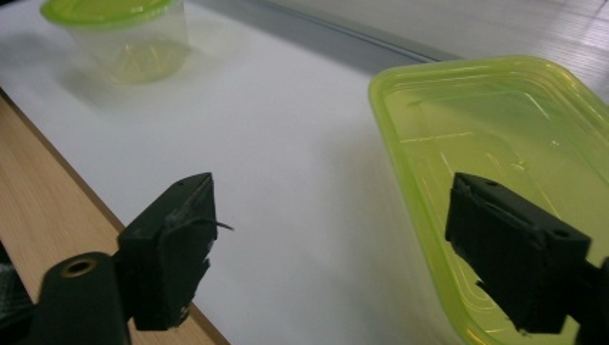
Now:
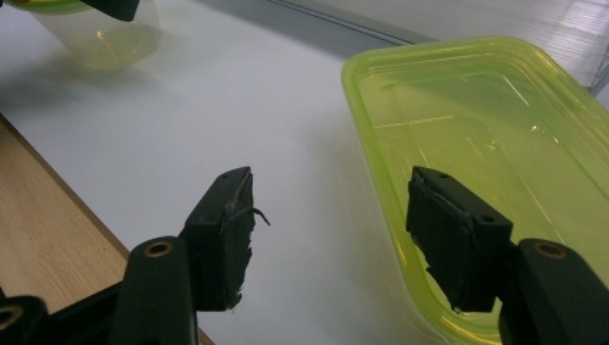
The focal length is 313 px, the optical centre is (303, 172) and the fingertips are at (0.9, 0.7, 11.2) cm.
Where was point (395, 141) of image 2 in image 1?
[421, 155]
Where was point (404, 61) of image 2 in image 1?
[429, 78]
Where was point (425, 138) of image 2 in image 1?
[449, 153]
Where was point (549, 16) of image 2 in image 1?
[570, 35]
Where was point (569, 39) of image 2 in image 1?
[590, 58]
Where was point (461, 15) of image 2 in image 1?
[482, 32]
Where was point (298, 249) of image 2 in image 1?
[311, 259]
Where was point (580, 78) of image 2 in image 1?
[605, 98]
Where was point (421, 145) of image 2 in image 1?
[446, 160]
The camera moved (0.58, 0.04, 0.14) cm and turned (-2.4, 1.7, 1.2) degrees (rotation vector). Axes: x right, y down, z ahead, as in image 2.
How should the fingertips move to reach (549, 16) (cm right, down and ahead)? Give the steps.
Same point in image 1: (570, 35)
Lens distortion: small
With the camera's turn undone = (570, 35) rotated by (2.4, -1.7, -1.2) degrees = (556, 17)
Disparity in x = 556 − 549 = 7 px, too small to triangulate
Depth by eye ≈ 25.1 cm
Right of the camera ≈ 19.9 cm
Down from the camera ≈ -12.6 cm
Offset = (right, down, depth) − fingertips = (19.9, -12.6, 25.1) − (0.9, 0.7, 11.2) = (19.0, -13.3, 13.9) cm
If I closed now, would that point be between the fingertips? no
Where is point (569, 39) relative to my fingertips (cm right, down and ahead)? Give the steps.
Same point in image 1: (590, 58)
Lens distortion: small
With the camera's turn undone = (590, 58) rotated by (2.4, -1.7, -1.2) degrees = (575, 40)
Disparity in x = 575 − 569 = 6 px, too small to triangulate
Depth by eye ≈ 23.2 cm
Right of the camera ≈ 19.9 cm
Down from the camera ≈ -9.9 cm
Offset = (right, down, depth) − fingertips = (19.9, -9.9, 23.2) − (0.9, 0.7, 11.2) = (19.0, -10.6, 12.0) cm
If I closed now, would that point be between the fingertips? no
